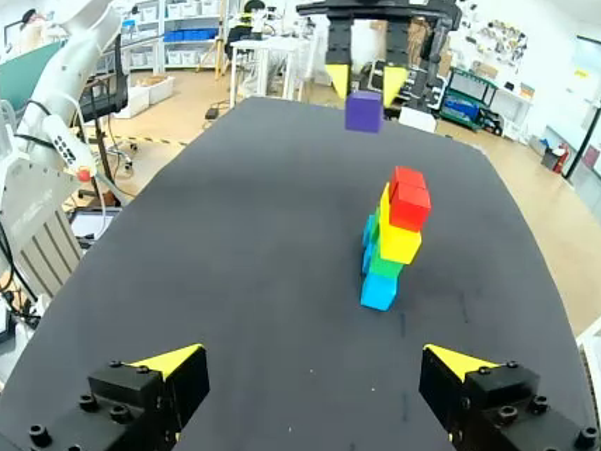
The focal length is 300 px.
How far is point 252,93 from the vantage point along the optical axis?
2913 mm

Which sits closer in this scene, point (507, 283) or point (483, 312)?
point (483, 312)

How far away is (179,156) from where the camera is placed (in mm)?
488

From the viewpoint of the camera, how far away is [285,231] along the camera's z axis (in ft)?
1.22

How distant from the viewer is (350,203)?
1.428 feet

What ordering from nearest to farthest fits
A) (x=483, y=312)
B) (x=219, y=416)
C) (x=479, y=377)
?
(x=479, y=377) → (x=219, y=416) → (x=483, y=312)

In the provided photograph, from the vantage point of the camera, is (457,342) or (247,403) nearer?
(247,403)

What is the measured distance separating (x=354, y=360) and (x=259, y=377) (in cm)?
8.8

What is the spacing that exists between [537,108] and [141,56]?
21.404ft

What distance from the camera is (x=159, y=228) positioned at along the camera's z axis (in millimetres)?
352

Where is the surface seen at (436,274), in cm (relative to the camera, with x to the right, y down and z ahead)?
(16.9, 6.0, 34.2)

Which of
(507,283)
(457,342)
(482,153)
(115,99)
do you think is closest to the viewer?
(457,342)

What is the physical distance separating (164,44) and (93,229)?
4.45 metres

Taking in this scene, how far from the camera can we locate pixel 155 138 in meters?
2.22

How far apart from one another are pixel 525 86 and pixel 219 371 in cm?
526.5

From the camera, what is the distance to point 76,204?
1.48 m

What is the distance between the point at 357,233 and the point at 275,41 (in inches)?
95.23

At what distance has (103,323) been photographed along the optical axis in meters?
0.24

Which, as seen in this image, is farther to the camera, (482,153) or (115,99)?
(115,99)

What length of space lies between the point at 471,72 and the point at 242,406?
4.86 meters

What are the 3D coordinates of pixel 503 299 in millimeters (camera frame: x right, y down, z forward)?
(268, 96, 318)

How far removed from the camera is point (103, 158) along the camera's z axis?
1.33 metres

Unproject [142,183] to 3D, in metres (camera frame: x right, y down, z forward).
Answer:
(-1.034, -0.287, 1.737)
